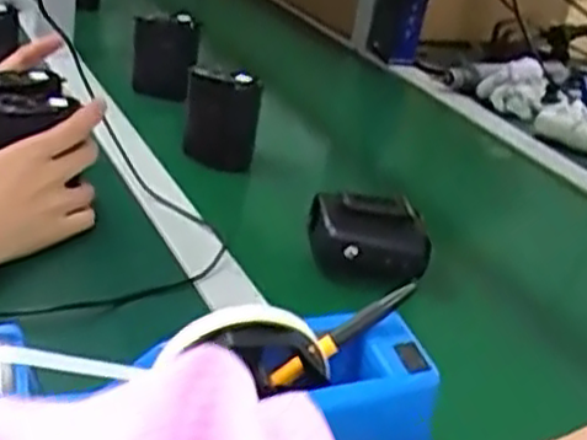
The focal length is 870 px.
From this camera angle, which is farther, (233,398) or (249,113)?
(249,113)

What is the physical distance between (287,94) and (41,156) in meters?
0.847

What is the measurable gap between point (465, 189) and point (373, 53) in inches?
9.40

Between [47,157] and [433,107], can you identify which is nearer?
[47,157]

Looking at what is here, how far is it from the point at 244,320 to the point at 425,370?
85 mm

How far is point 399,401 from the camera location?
1.267ft

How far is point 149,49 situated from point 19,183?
1.497 ft

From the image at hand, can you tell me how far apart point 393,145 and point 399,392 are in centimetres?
98.6

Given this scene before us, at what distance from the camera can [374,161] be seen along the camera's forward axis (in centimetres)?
135.9

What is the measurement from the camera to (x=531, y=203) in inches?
47.74

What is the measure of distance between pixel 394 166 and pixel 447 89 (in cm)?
21.4

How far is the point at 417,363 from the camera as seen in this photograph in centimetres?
39.2

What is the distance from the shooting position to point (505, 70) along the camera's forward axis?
3.707 feet

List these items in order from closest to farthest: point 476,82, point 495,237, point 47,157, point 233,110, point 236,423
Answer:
point 236,423
point 47,157
point 233,110
point 476,82
point 495,237

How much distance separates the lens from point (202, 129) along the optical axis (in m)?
0.811

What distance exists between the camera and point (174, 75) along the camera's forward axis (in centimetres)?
100.3

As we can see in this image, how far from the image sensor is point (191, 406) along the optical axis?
0.275 metres

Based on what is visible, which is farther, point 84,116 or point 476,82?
point 476,82

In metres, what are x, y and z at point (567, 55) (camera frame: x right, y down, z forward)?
(0.413, -0.248, 1.355)

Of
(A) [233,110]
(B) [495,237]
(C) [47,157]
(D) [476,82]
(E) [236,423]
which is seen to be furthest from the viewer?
(B) [495,237]

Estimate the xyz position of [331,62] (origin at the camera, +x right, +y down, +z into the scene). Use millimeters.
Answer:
(59, -246, 1373)

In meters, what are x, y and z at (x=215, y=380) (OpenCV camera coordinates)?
(-0.025, 0.051, 0.277)

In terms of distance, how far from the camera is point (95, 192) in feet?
2.155
